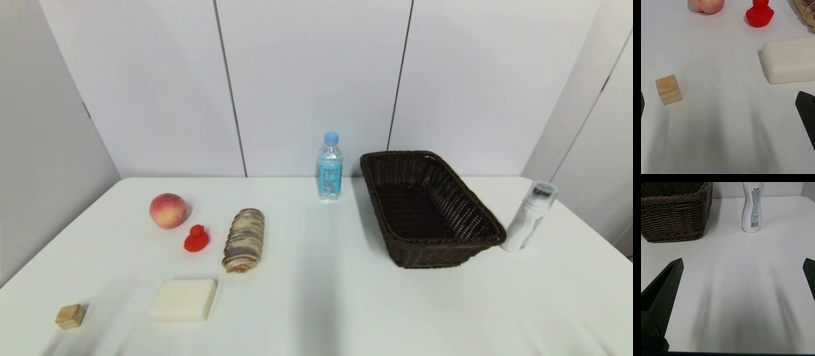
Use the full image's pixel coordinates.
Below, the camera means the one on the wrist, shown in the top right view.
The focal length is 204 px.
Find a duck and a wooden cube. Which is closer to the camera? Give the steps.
Duck: pixel (760, 10), depth: about 32.8 cm
Wooden cube: pixel (668, 89), depth: about 24.4 cm
Comparison: 24.4 < 32.8
Closer: wooden cube
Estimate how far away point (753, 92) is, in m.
0.255
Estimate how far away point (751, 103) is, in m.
0.246
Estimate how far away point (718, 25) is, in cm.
36.3
